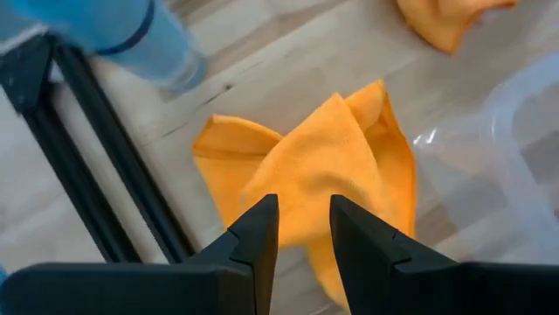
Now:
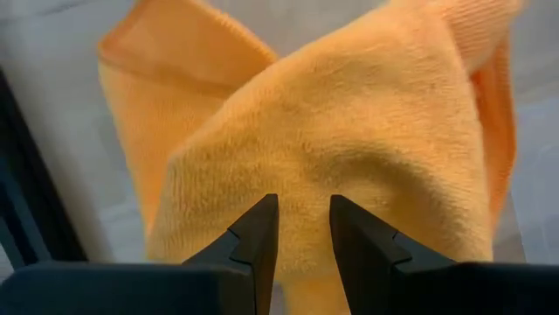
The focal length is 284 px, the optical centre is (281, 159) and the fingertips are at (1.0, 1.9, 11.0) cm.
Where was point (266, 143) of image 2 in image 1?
[281, 179]
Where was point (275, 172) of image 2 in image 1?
[288, 193]
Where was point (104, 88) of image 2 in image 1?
[198, 167]
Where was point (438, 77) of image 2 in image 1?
[350, 137]
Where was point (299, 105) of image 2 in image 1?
[293, 159]
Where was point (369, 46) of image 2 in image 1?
[317, 127]
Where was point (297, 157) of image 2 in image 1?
[296, 184]
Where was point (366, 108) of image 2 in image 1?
[321, 156]
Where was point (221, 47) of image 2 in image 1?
[255, 140]
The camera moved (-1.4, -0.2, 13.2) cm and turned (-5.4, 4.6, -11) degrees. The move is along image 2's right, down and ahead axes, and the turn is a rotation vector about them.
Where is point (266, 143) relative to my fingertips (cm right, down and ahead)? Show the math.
Same point in image 1: (281, 179)
Lens distortion: small
With the camera's turn undone = (281, 179) rotated by (5.4, -4.6, 11) degrees = (257, 150)
Parallax in x = 257 − 266 = -9 px, too small to triangulate
Estimated depth ≈ 11.6 cm
Right of the camera = (x − centre x) × depth ÷ focal length = (266 − 281) × 11.6 ÷ 284 = -0.6 cm
Down from the camera = (y − centre y) × depth ÷ focal length = (143 − 159) × 11.6 ÷ 284 = -0.7 cm
Offset = (right, down, depth) − fingertips = (-0.6, -0.7, 11.6) − (1.0, 1.9, 11.0) = (-1.6, -2.6, 0.6) cm
Between the fingers? no
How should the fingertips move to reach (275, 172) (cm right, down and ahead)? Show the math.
Same point in image 1: (288, 193)
Lens distortion: small, but the point shifts too little to triangulate reliably
Estimated depth ≈ 11.7 cm
Right of the camera = (x − centre x) × depth ÷ focal length = (275 − 281) × 11.7 ÷ 284 = -0.2 cm
Down from the camera = (y − centre y) × depth ÷ focal length = (172 − 159) × 11.7 ÷ 284 = 0.5 cm
Offset = (right, down, depth) − fingertips = (-0.2, 0.5, 11.7) − (1.0, 1.9, 11.0) = (-1.2, -1.4, 0.7) cm
Between the fingers? maybe
